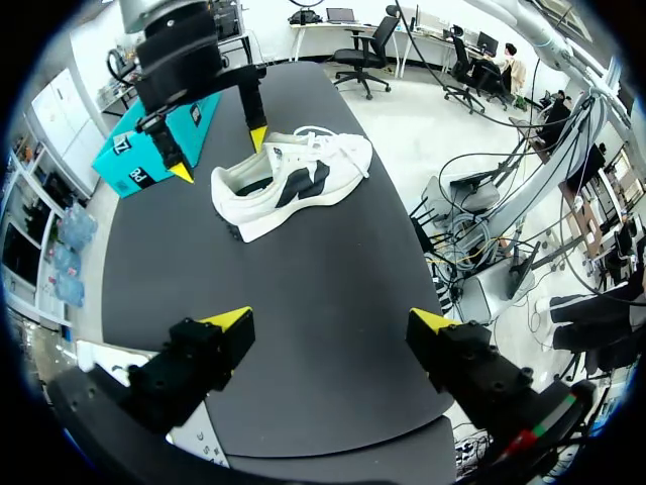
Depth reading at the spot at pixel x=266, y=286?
Somewhere near 11.8 inches.
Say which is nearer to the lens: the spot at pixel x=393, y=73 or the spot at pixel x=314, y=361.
That's the spot at pixel x=314, y=361.
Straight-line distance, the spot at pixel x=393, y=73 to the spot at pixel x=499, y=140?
68.8 inches or so.
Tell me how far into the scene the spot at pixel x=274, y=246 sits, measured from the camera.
Estimated at 12.9 inches.
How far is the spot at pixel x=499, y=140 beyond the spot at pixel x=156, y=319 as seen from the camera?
Approximately 58.2 inches.
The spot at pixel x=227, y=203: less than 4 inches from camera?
no
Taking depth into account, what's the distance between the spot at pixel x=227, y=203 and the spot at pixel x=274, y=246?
I'd say 3.9 inches.
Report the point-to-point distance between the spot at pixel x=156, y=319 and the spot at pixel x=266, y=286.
The distance is about 8.9 inches.
